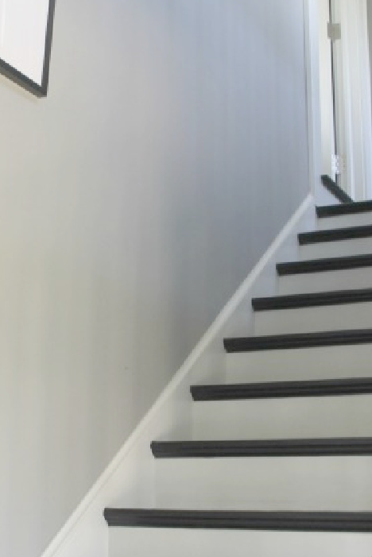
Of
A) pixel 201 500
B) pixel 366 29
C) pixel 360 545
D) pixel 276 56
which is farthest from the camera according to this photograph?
pixel 366 29

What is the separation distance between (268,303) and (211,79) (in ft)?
2.73

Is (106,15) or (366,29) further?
(366,29)

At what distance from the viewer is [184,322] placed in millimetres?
2906

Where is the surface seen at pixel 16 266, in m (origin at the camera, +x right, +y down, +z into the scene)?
(-0.39, -0.03, 2.09)

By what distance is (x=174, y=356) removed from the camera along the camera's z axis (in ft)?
9.20

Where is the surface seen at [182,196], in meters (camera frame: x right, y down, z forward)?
(-0.01, -0.27, 2.98)

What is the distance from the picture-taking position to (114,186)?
256cm

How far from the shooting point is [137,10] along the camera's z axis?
2.78 metres

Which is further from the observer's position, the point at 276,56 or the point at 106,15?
the point at 276,56

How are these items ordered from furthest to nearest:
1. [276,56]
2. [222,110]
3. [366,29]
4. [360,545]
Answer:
[366,29]
[276,56]
[222,110]
[360,545]

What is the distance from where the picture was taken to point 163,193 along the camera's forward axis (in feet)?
9.33

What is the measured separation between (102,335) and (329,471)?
2.25ft

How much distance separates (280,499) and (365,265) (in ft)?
4.44

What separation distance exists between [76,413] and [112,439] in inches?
7.4

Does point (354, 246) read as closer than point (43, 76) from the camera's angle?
No

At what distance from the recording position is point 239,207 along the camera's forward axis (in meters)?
3.43

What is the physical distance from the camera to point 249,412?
2.72 m

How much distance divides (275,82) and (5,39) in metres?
2.03

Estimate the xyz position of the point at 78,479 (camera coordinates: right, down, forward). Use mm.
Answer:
(-270, 503, 2253)

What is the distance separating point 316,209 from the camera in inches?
164

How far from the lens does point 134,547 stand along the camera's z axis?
227 centimetres

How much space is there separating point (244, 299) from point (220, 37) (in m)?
0.97
